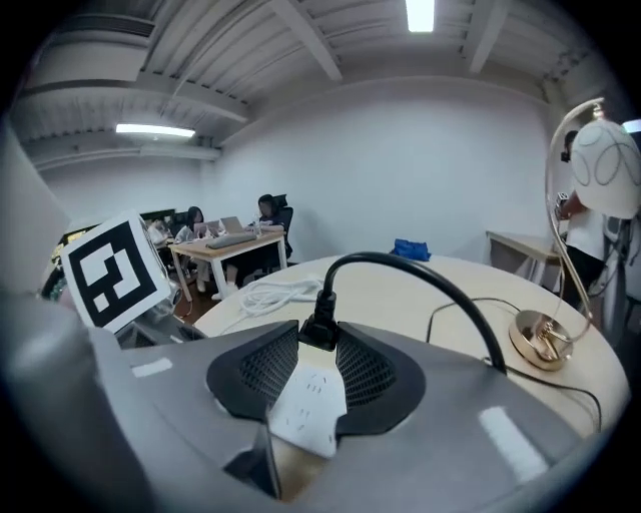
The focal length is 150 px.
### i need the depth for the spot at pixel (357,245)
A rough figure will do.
Somewhere near 176 centimetres.

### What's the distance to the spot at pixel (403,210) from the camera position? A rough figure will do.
Maybe 146 centimetres.

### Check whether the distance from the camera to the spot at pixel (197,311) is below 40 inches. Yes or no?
no

